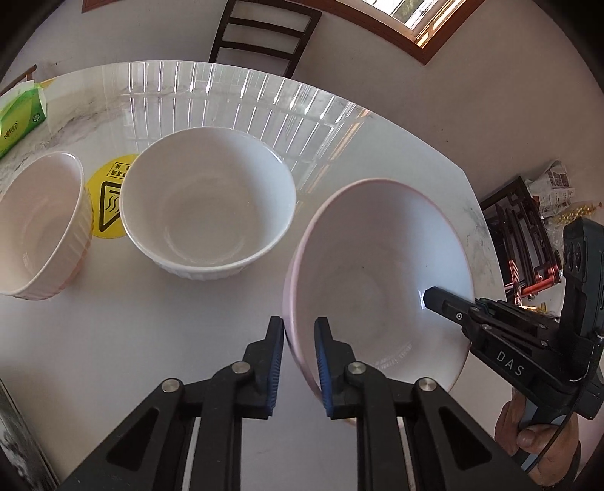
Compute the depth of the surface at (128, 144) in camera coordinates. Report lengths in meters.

I'd say 0.179 m.

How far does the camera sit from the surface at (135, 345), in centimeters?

Depth: 12.9 cm.

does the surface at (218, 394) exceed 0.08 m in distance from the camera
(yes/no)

No

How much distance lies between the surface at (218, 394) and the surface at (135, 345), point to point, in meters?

Somewhere around 0.116 m.

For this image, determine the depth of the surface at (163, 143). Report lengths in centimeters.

The surface at (163, 143) sits about 12.7 cm away.

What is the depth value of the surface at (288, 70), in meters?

Depth: 0.695 m.

